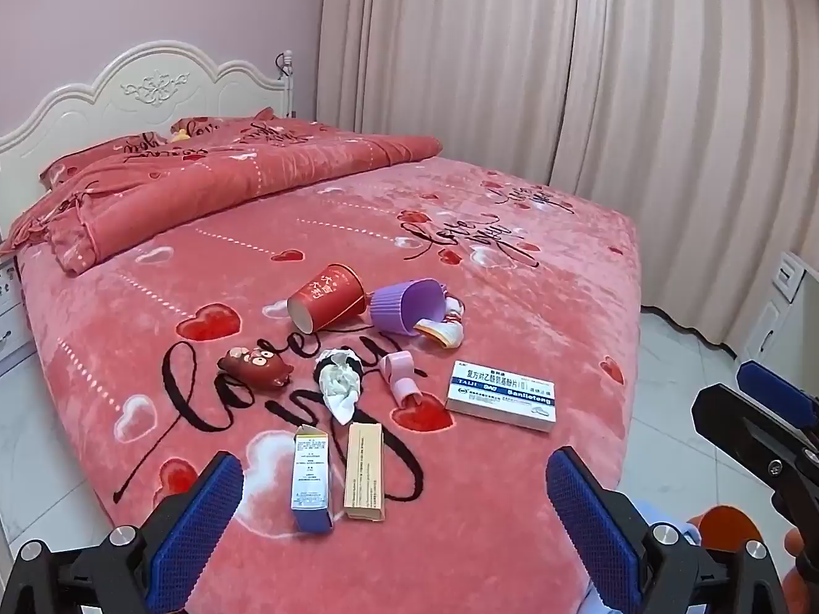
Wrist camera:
Q1. Which side of the image centre is crowded by the brown toy, right or left?
A1. Left.

Q2. If the brown toy were knocked directly away from the tipped purple cup at (405,306), would it slide toward the right or left edge of the picture?
A2. Left.

